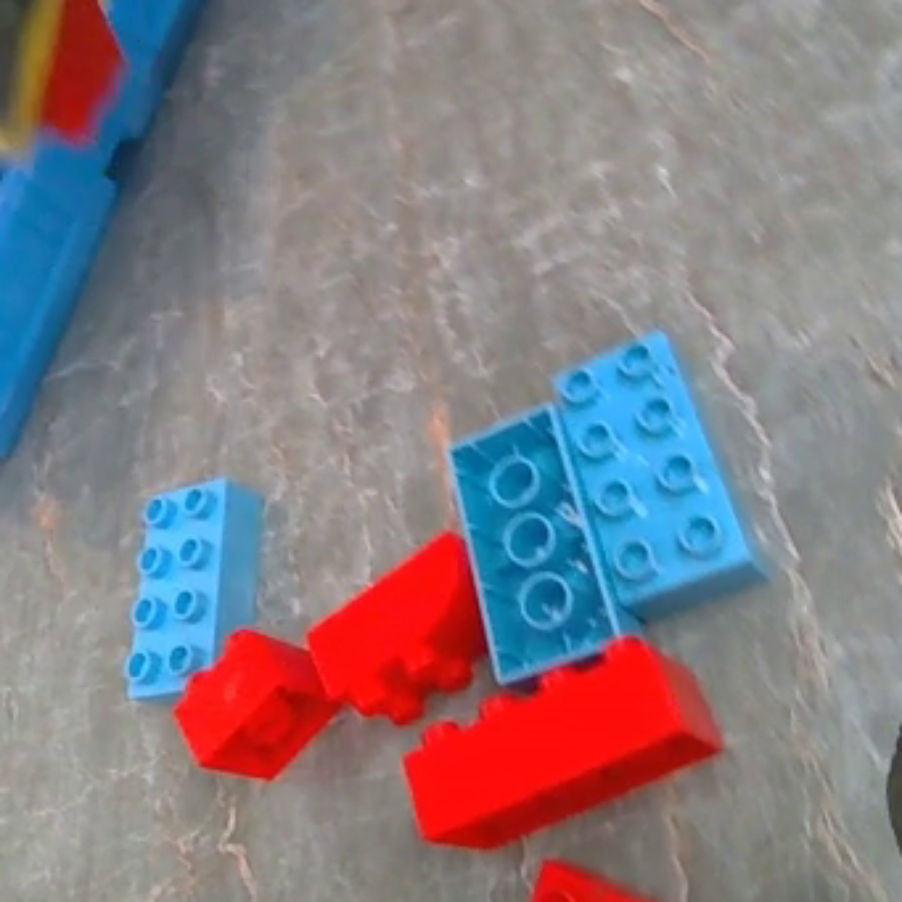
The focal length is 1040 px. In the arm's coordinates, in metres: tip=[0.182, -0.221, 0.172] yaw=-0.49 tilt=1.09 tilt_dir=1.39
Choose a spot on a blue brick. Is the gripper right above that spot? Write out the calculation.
Blue brick: pixel (673, 548)
Spot straight below the gripper: (801, 867)
Error right in the image: about -0.011 m
Error up in the image: about 0.065 m
Image right, in the arm's axes = (cos(yaw), sin(yaw)) = (cos(-0.49), sin(-0.49)) = (0.882, -0.471)
Image up, in the arm's axes = (-sin(yaw), cos(yaw)) = (0.471, 0.882)
Move = error right * image right + error up * image up = -0.011 * (0.882, -0.471) + 0.065 * (0.471, 0.882) = (0.021, 0.063) m
Target = tip + move = (0.182, -0.221) + (0.021, 0.063) = (0.203, -0.158) m
Length of the move = sqrt(0.021^2 + 0.063^2) = 0.066 m
Lined up (within 0.02 m)? 0.066 >= 0.02, so no
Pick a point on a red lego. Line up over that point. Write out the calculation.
Red lego: pixel (615, 723)
Spot straight below the gripper: (801, 867)
Error right in the image: about -0.025 m
Error up in the image: about 0.025 m
Image right, in the arm's axes = (cos(yaw), sin(yaw)) = (cos(-0.49), sin(-0.49)) = (0.882, -0.471)
Image up, in the arm's axes = (-sin(yaw), cos(yaw)) = (0.471, 0.882)
Move = error right * image right + error up * image up = -0.025 * (0.882, -0.471) + 0.025 * (0.471, 0.882) = (-0.010, 0.034) m
Target = tip + move = (0.182, -0.221) + (-0.010, 0.034) = (0.172, -0.187) m
Length of the move = sqrt((-0.010)^2 + 0.034^2) = 0.035 m
Lined up before moving (within 0.02 m)? 0.035 >= 0.02, so no
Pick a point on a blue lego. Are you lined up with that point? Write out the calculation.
Blue lego: pixel (197, 562)
Spot straight below the gripper: (801, 867)
Error right in the image: about -0.150 m
Error up in the image: about 0.086 m
Image right, in the arm's axes = (cos(yaw), sin(yaw)) = (cos(-0.49), sin(-0.49)) = (0.882, -0.471)
Image up, in the arm's axes = (-sin(yaw), cos(yaw)) = (0.471, 0.882)
Move = error right * image right + error up * image up = -0.150 * (0.882, -0.471) + 0.086 * (0.471, 0.882) = (-0.092, 0.147) m
Target = tip + move = (0.182, -0.221) + (-0.092, 0.147) = (0.090, -0.074) m
Length of the move = sqrt((-0.092)^2 + 0.147^2) = 0.173 m
Lined up (within 0.02 m)? 0.173 >= 0.02, so no
